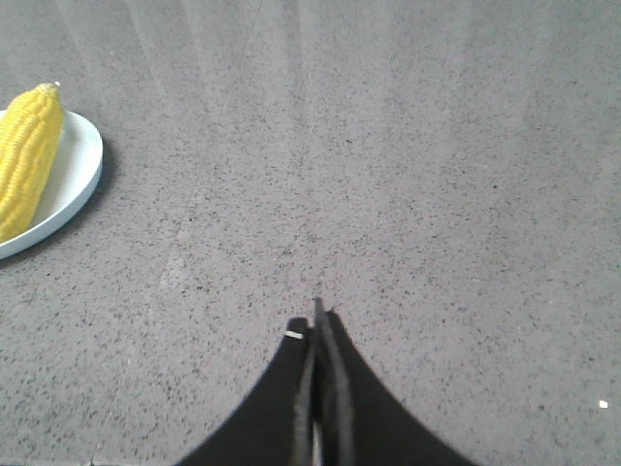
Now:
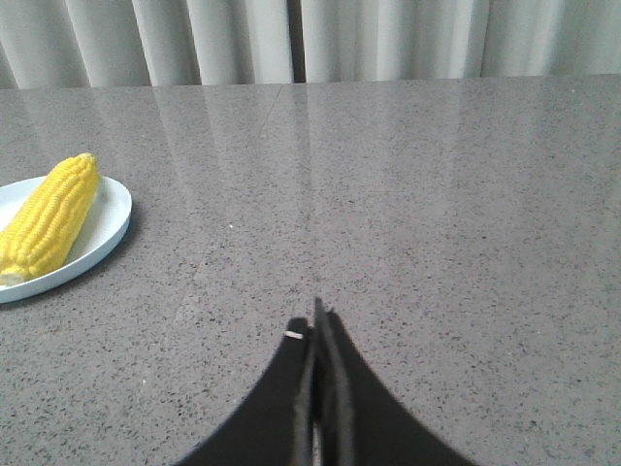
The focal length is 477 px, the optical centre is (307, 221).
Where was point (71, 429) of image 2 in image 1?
[54, 415]
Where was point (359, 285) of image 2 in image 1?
[358, 247]
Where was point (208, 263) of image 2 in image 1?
[192, 219]
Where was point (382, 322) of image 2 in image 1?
[383, 291]
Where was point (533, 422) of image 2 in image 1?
[541, 407]
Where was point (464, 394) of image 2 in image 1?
[469, 375]
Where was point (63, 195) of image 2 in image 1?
[22, 142]
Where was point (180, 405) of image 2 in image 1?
[169, 387]
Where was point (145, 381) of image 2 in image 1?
[130, 359]
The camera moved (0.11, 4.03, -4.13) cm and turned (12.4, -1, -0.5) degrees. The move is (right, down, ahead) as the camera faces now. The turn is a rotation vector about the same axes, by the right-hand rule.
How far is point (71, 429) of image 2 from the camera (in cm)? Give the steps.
Same point in image 1: (54, 415)
Lens distortion: small
Corrected for the turn = (54, 415) rotated by (-12.4, 1, 0.5) degrees = (32, 544)
Shift in y = 544 - 429 = 115 px
Pixels from centre = 544 - 221 = 323 px
Depth = (focal length × move down - pixels from centre × move ahead) / shift = (477 × 4.03 - 323 × (-4.13)) / 115 = (1922.31 - (-1333.99)) / 115 = 3256.3 / 115 = 28.3 cm
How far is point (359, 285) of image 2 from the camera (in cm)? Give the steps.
Same point in image 1: (358, 247)
Lens distortion: small
Corrected for the turn = (358, 247) rotated by (-12.4, 1, 0.5) degrees = (368, 354)
Shift in y = 354 - 285 = 69 px
Pixels from centre = 354 - 221 = 133 px
Depth = (focal length × move down - pixels from centre × move ahead) / shift = (477 × 4.03 - 133 × (-4.13)) / 69 = (1922.31 - (-549.29)) / 69 = 2471.6 / 69 = 35.8 cm
